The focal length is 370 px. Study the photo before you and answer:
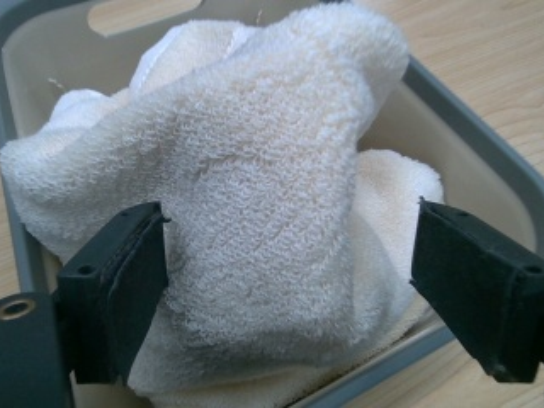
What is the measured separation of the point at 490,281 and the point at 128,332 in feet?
0.232

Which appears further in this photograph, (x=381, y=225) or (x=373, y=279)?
(x=381, y=225)

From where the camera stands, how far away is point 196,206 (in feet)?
0.304

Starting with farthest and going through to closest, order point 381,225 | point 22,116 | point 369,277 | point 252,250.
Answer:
1. point 22,116
2. point 381,225
3. point 369,277
4. point 252,250

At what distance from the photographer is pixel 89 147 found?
0.098m

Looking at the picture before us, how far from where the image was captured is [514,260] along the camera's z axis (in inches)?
2.76

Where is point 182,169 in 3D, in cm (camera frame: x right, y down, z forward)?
(-2.3, -0.9, 9.4)

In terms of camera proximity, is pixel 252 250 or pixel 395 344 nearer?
pixel 252 250

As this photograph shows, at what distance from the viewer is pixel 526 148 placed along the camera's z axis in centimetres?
27.4

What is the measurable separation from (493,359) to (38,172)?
121mm

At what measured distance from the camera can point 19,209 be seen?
122 millimetres

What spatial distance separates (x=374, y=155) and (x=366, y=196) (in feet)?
0.088

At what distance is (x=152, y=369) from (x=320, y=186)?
0.072m

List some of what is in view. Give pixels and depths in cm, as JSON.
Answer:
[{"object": "white towel", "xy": [266, 196], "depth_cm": 8.4}]

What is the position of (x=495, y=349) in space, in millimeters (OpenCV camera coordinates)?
(42, 28, 72)

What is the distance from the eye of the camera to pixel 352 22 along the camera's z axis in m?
0.104

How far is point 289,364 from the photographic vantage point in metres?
0.103

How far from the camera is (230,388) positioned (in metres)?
0.133
